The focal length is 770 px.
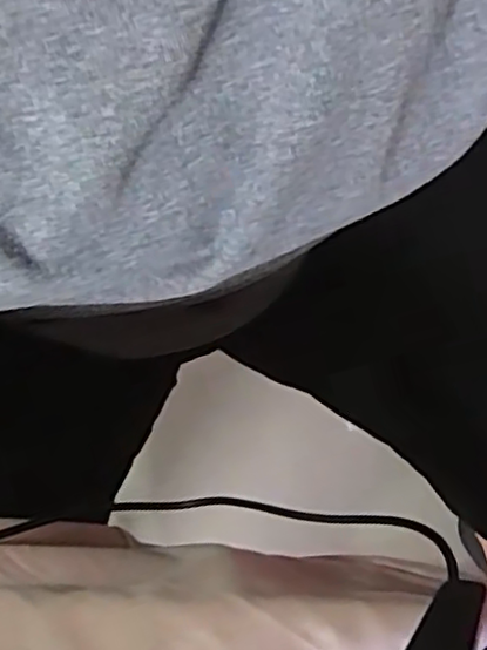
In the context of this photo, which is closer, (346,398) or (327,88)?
(327,88)

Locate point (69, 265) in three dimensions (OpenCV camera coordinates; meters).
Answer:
(-0.054, -0.018, 0.252)

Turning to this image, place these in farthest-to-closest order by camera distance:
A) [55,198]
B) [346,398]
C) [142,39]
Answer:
[346,398] > [55,198] > [142,39]

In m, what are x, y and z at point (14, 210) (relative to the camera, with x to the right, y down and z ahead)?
(-0.065, -0.032, 0.233)

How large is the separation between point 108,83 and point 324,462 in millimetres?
649

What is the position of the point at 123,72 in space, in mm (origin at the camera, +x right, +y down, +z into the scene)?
(-29, -63, 206)

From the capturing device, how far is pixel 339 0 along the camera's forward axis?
7.71 inches

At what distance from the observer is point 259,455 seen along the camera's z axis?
79.6 cm

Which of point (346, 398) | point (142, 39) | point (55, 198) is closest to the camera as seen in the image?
point (142, 39)

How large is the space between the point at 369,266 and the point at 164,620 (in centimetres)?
25.3

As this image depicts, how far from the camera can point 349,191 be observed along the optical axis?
259 mm

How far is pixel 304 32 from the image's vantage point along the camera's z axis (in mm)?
207

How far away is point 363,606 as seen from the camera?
28.3 cm

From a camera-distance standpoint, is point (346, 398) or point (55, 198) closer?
point (55, 198)

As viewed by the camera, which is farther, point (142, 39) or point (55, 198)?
point (55, 198)

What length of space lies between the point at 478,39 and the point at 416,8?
37mm

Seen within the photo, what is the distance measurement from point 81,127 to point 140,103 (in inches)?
0.69

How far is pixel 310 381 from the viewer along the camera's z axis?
1.539 feet

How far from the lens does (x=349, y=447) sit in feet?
2.69

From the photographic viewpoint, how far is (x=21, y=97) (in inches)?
8.33

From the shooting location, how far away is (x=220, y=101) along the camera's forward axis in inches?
9.11

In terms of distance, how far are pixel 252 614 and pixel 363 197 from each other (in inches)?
6.26
